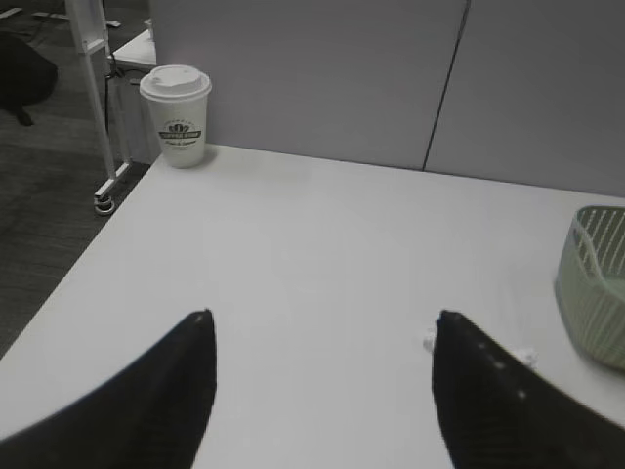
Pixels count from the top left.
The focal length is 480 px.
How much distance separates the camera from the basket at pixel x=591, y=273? 47.0 cm.
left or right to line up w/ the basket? Right.
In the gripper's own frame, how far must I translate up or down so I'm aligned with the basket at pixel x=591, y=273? Down: 14.0 cm.
